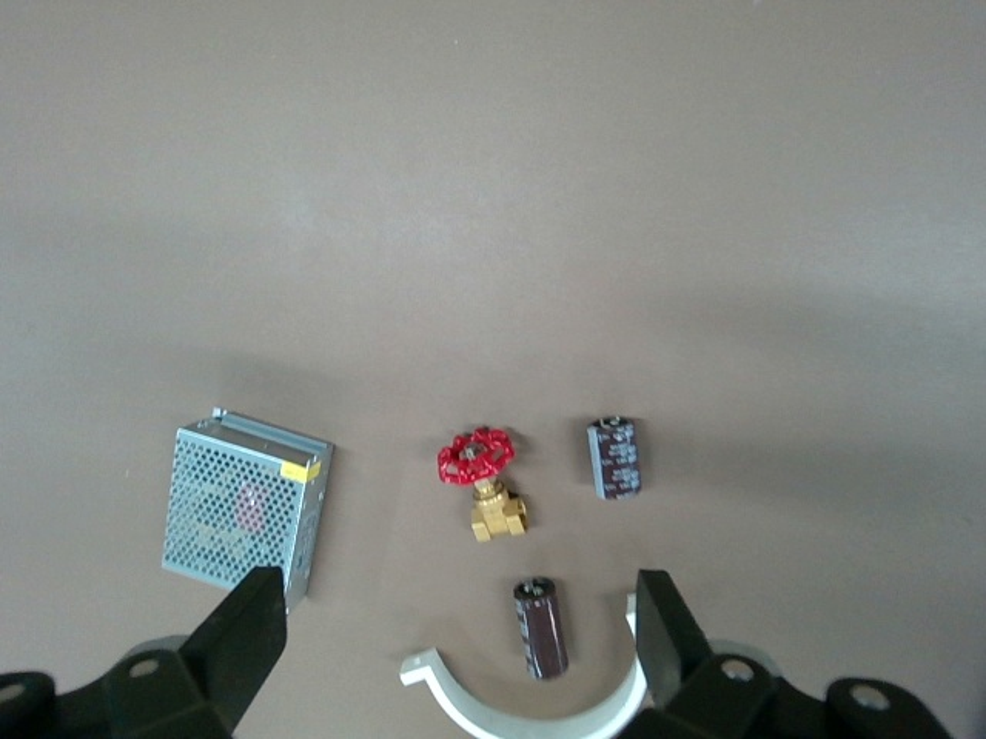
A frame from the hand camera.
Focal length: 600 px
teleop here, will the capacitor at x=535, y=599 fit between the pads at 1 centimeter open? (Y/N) N
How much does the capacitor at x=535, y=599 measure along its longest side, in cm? 6.8 centimeters
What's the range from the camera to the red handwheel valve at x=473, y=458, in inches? 14.8 inches
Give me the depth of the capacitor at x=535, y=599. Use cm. 40.3 centimeters
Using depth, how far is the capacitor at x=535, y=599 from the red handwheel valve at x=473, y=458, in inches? 4.4 inches
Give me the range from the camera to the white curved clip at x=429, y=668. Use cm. 42.9 centimeters
